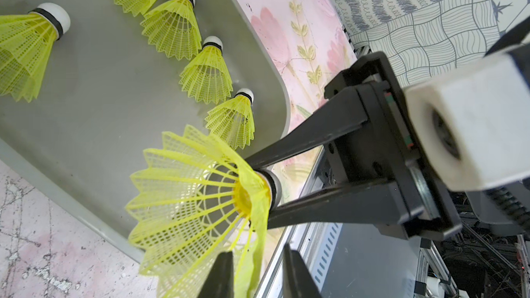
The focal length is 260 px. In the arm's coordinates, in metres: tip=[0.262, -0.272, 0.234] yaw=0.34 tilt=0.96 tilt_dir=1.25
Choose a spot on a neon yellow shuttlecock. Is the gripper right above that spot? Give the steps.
Neon yellow shuttlecock: at (2, 47)
Spot straight below the gripper: (111, 217)
Offset right in the image ≈ -0.092 m
Offset up in the image ≈ 0.111 m
Image right, in the arm's axes = (cos(yaw), sin(yaw)) = (cos(0.34), sin(0.34)) = (0.943, 0.333)
Image up, in the arm's axes = (-sin(yaw), cos(yaw)) = (-0.333, 0.943)
Move = offset right · image right + offset up · image up = -0.092 · (0.943, 0.333) + 0.111 · (-0.333, 0.943) = (-0.124, 0.074) m
Goal = tip + move = (0.262, -0.272) + (-0.124, 0.074) = (0.138, -0.198) m
Distance to move = √((-0.124)² + 0.074²) = 0.144 m
Lined up (within 0.02 m)? 0.144 ≥ 0.02, so no
